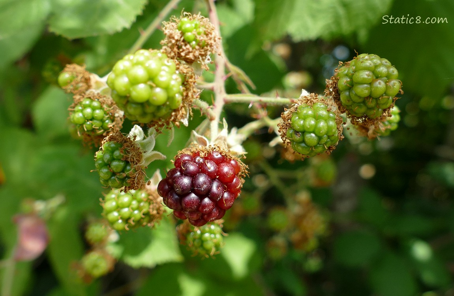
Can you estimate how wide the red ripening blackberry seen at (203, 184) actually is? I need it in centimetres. Approximately 1.8 cm
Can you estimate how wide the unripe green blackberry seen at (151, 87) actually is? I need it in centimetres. Approximately 1.8 cm
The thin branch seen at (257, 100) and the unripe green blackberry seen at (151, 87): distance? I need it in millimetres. Approximately 30 mm
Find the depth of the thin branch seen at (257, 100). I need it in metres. Approximately 0.118 m
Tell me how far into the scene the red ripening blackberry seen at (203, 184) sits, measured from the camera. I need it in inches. Approximately 4.1 in
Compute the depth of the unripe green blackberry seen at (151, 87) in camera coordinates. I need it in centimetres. Approximately 9.8 cm
